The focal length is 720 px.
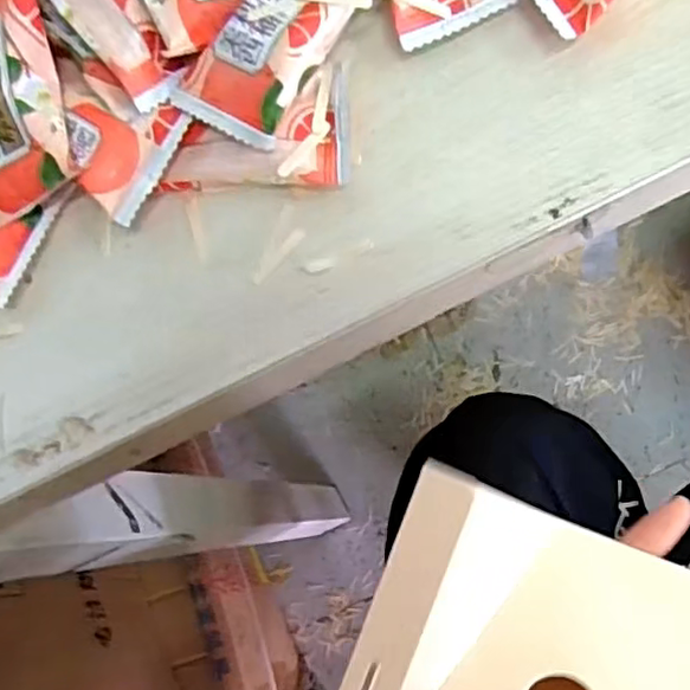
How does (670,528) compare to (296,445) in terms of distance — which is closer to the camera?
(670,528)

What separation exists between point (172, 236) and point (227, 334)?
37 millimetres

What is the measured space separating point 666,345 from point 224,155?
2.511ft

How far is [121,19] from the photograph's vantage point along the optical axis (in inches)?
9.59

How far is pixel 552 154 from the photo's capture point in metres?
0.22

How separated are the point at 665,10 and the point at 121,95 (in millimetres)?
162

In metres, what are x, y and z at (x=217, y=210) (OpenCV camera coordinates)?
(-0.038, -0.039, 0.248)

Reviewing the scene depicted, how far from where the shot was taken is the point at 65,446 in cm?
24.5

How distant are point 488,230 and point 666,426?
72.8 centimetres

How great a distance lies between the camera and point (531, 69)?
0.765 ft

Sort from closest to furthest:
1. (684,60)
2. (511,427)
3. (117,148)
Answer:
(684,60) → (117,148) → (511,427)

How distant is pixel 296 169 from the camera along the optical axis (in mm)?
234

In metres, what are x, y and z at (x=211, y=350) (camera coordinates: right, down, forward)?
(-0.041, 0.005, 0.239)

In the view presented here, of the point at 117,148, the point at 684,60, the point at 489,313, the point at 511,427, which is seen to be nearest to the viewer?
the point at 684,60

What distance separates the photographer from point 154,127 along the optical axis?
0.25 meters

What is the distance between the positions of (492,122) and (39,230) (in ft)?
0.48

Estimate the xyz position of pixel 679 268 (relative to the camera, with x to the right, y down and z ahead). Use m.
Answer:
(0.419, -0.090, 0.894)

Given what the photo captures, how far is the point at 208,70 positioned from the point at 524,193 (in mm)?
99

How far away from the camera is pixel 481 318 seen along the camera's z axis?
0.96 metres

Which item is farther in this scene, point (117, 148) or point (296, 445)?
point (296, 445)

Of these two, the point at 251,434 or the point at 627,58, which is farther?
the point at 251,434

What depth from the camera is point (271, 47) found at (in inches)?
9.00

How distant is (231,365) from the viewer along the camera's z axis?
23.7cm
